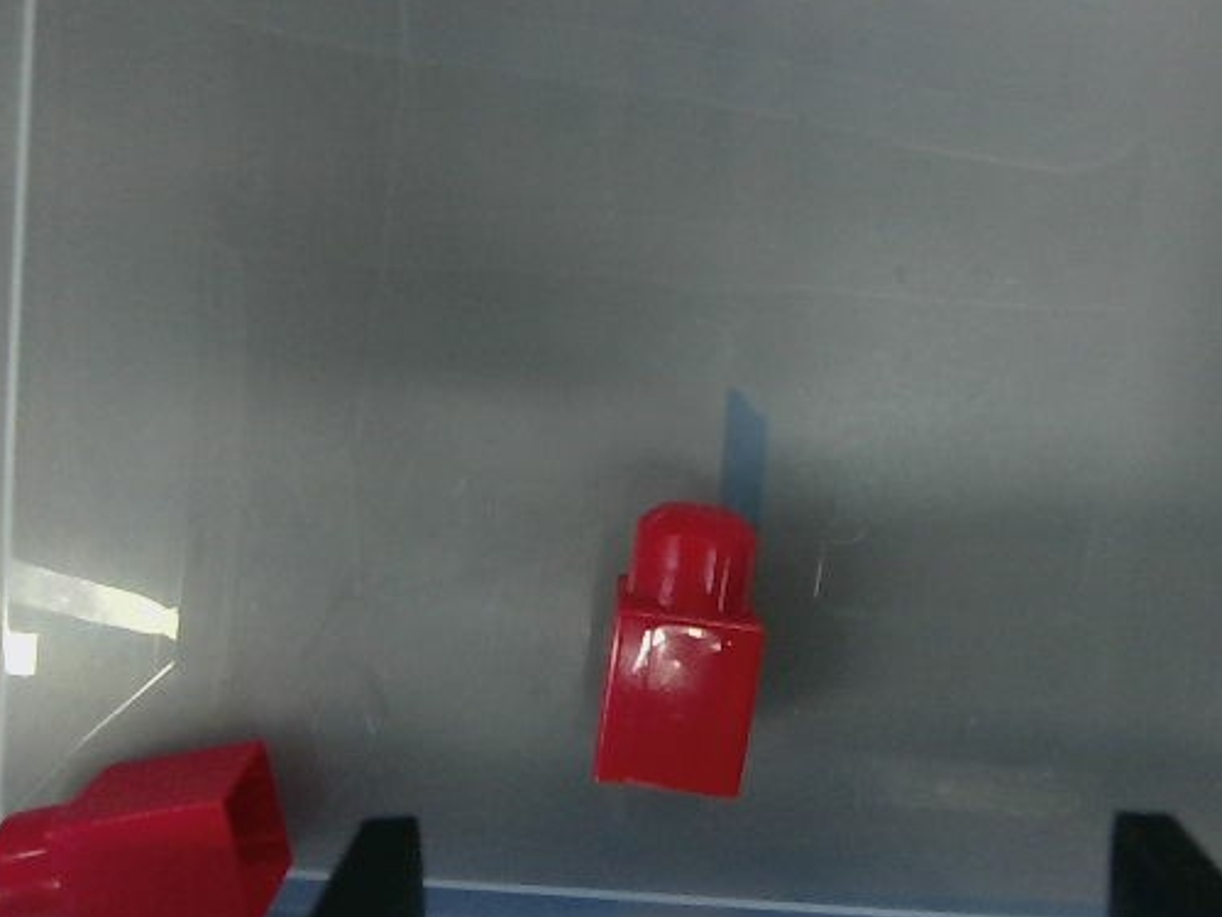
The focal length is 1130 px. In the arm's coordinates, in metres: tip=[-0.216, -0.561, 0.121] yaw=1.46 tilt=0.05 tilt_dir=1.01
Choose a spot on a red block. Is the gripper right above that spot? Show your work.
Red block: at (680, 700)
Going straight down, the gripper lands at: (728, 656)
Offset right in the picture ≈ -0.010 m
Offset up in the picture ≈ -0.010 m
Picture right, in the arm's axes = (cos(yaw), sin(yaw)) = (cos(1.46), sin(1.46)) = (0.111, 0.994)
Picture up, in the arm's axes = (-sin(yaw), cos(yaw)) = (-0.994, 0.111)
Move = offset right × picture right + offset up × picture up = -0.010 × (0.111, 0.994) + (-0.010) × (-0.994, 0.111) = (0.009, -0.011) m
Goal = tip + move = (-0.216, -0.561) + (0.009, -0.011) = (-0.207, -0.572) m
Length of the move = √(0.009² + (-0.011)²) = 0.014 m
Lined up (within 0.02 m)? 0.014 < 0.02, so yes
